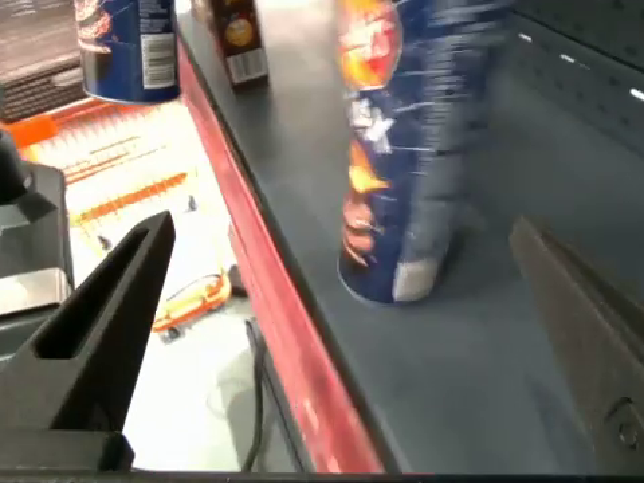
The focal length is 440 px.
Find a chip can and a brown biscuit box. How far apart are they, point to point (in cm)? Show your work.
Chip can: pixel (126, 34), depth ≈ 28.6 cm
Brown biscuit box: pixel (231, 20), depth ≈ 41.0 cm
Offset in the image plane ≈ 8.3 cm
Depth offset = 41.0 - 28.6 = 12.4 cm
Distance = √(offset in the image plane² + depth offset²) = √(8.3² + 12.4²) = 14.9 cm
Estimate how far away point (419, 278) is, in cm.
25.5
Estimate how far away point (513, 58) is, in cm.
43.5
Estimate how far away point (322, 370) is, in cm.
26.7
